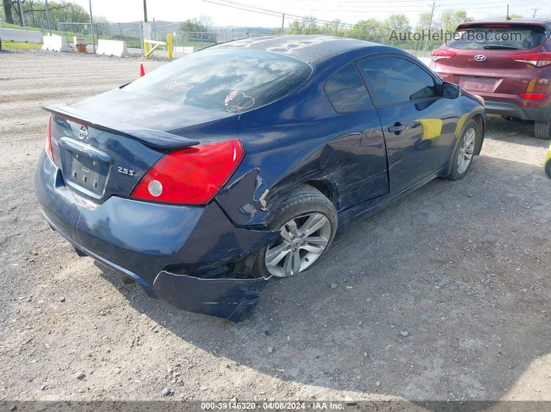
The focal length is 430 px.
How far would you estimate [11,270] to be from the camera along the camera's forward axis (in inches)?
124

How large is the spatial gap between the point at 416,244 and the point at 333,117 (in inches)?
57.7

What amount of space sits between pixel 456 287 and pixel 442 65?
526 cm

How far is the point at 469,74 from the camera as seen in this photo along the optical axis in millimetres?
6906

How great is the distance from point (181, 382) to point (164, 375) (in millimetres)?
108

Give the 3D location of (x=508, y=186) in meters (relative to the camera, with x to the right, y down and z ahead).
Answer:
(2.78, -0.23, 5.11)

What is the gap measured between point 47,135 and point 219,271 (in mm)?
1537

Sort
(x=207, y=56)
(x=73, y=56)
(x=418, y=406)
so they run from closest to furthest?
(x=418, y=406) < (x=207, y=56) < (x=73, y=56)

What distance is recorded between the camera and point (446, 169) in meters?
4.79

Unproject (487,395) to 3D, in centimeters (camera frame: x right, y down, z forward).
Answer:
(112, 101, 227)

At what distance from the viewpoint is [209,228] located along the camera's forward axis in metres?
2.30

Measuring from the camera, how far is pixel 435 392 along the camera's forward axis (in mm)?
2287

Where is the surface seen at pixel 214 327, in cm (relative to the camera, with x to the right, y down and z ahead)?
(-39, 77, 272)

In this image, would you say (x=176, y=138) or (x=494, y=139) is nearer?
(x=176, y=138)

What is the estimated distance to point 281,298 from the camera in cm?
301

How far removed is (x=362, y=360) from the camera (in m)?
2.48

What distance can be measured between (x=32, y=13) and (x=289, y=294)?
2274 inches

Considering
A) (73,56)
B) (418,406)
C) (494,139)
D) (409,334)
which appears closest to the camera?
(418,406)

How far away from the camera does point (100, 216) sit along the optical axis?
2.38m

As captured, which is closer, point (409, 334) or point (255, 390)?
point (255, 390)

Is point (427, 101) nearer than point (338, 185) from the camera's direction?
No

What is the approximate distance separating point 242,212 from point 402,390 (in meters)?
1.29

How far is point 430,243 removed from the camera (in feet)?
12.5
